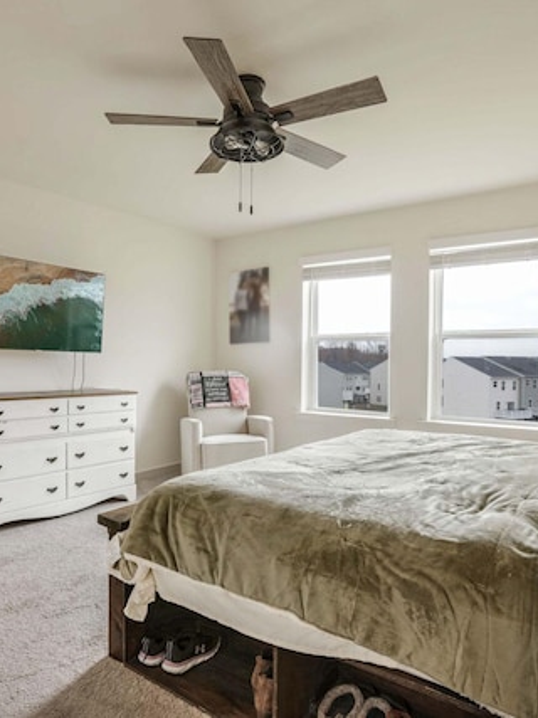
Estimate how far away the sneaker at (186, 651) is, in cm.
183.4
